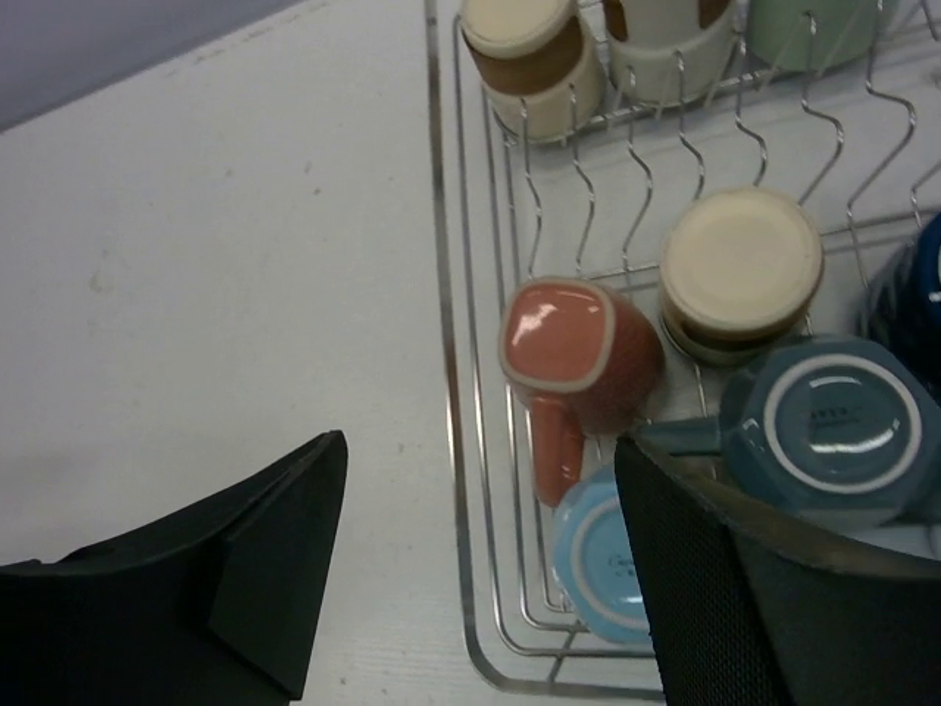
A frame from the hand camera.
Operator: If the aim is to nudge the dark blue mug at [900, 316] so it ends up nearer the light blue cup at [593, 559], should the gripper contact the dark blue mug on its right or left side from the camera's perspective?
Robot: Right.
Operator: To move the dark blue mug off the picture by the shortest route, should it be slid left or right?
Robot: Right.
Operator: On which side of the light blue cup, left or right as the camera sees it, should a brace go so it doesn't tip when the gripper pulls it sideways?
Robot: Left.
